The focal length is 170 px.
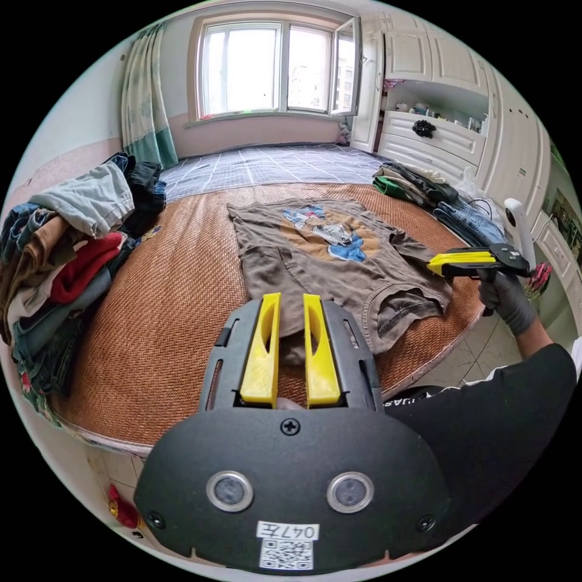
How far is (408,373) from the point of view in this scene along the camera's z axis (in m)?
0.58

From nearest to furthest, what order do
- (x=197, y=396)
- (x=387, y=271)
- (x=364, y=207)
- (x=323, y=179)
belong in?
1. (x=197, y=396)
2. (x=387, y=271)
3. (x=364, y=207)
4. (x=323, y=179)

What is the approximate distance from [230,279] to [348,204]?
4.547 feet

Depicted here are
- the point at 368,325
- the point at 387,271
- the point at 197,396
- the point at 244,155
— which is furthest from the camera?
the point at 244,155

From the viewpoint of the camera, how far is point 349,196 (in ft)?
5.53

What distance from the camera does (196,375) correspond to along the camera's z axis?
51.6cm

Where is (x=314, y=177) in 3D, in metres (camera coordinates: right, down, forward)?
(0.308, -1.722, 2.127)

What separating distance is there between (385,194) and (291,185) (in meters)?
1.26

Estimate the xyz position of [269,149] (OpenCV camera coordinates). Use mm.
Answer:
(-746, -4627, 4167)

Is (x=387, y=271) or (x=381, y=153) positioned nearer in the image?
(x=387, y=271)

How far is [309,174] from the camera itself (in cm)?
223.6

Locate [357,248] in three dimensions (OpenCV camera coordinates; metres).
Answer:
(0.406, -0.298, 1.002)

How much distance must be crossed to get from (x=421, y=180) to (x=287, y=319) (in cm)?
258.1

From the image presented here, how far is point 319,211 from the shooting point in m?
1.33

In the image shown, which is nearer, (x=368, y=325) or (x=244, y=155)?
(x=368, y=325)

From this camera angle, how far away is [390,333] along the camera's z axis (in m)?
0.65

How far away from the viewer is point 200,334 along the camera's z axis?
0.61 meters

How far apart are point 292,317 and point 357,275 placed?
43.2cm

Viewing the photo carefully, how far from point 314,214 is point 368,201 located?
86.5cm

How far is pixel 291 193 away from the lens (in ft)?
5.35

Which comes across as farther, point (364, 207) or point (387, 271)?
point (364, 207)

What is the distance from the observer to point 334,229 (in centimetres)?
114.4

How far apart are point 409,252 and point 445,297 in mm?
420
